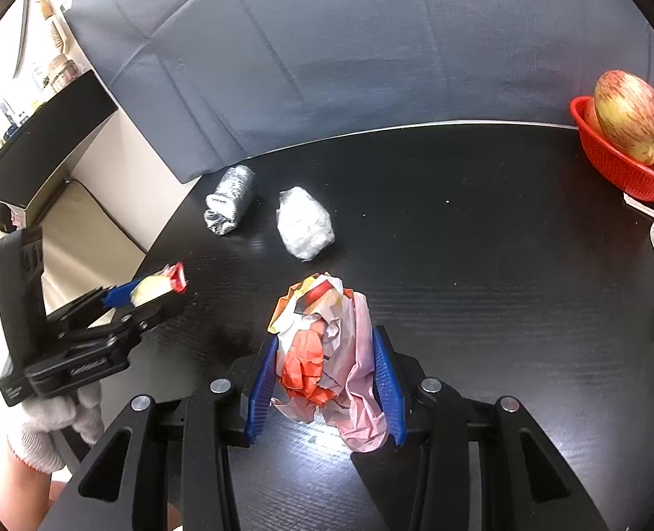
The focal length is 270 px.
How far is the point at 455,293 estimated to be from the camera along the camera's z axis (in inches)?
7.03

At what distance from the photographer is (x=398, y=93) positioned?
11.60 inches

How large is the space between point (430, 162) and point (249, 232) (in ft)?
0.74

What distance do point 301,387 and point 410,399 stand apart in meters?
0.04

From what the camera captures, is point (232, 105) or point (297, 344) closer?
point (297, 344)

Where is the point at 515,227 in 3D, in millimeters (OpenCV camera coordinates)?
(159, -32, 189)

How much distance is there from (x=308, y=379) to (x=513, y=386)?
5.06 inches

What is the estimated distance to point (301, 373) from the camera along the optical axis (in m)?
0.10

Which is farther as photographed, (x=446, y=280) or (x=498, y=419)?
(x=446, y=280)

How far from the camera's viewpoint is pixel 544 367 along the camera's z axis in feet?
0.40

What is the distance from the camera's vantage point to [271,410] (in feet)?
0.57

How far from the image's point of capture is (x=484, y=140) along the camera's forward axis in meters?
0.27

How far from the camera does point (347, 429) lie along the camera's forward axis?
0.314ft

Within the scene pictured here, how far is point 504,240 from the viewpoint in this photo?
18.6cm

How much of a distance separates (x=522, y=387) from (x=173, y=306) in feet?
0.79

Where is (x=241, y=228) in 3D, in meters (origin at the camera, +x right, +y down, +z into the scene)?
(-0.107, -0.047, 0.327)

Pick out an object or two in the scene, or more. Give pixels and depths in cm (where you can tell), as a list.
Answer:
- black box [48,138]
- packet [158,287]: 18.6 cm

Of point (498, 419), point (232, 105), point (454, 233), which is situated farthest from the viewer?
point (232, 105)
